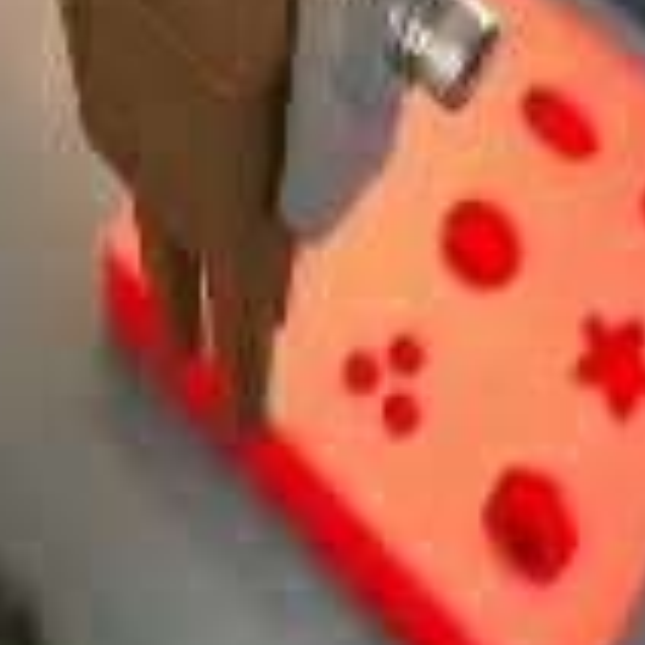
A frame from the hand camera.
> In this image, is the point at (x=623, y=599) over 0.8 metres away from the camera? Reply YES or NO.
NO
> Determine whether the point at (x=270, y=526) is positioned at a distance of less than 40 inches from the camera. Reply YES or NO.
YES
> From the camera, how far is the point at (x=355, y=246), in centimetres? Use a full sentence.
The depth of the point at (x=355, y=246) is 41.6 centimetres.
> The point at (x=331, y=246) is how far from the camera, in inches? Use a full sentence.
The z-distance from the camera to the point at (x=331, y=246) is 16.3 inches.
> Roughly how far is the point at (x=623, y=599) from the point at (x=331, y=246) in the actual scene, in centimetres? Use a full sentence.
The actual distance between the point at (x=623, y=599) and the point at (x=331, y=246) is close to 15.2 centimetres.
